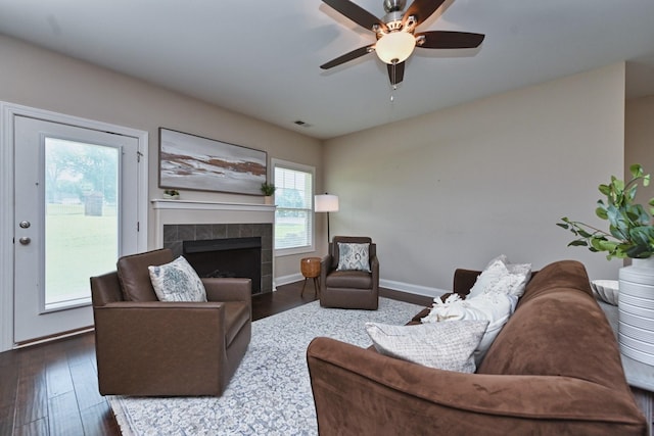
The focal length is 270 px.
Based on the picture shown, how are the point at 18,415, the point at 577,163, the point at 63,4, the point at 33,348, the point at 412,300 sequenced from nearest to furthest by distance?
the point at 18,415 → the point at 63,4 → the point at 33,348 → the point at 577,163 → the point at 412,300

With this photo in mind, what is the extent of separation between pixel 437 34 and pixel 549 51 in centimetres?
152

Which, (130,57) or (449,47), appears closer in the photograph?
(449,47)

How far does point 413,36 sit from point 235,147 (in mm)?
2960

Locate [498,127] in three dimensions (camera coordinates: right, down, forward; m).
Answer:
(2.18, -1.16, 3.47)

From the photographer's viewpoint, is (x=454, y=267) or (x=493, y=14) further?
(x=454, y=267)

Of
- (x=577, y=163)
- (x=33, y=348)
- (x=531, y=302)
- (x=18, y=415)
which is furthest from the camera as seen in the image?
(x=577, y=163)

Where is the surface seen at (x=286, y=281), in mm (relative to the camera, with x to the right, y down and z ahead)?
(-710, 1115, 4797)

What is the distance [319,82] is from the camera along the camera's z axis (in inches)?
125

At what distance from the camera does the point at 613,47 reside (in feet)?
8.16

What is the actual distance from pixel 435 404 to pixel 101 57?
3.78 meters

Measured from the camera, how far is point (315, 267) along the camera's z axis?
3.85m

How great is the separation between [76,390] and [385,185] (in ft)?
13.6

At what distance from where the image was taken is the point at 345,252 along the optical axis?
146 inches

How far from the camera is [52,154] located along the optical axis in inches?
102

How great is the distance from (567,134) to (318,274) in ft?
11.2

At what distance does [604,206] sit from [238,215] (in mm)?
3758

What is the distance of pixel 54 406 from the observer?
1.68 m

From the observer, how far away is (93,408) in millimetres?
1667

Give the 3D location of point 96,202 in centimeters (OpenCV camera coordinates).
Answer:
(-240, -16, 284)

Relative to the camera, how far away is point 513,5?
1999 mm

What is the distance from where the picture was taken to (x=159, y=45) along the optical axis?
8.18 feet

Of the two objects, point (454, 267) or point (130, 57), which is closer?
point (130, 57)
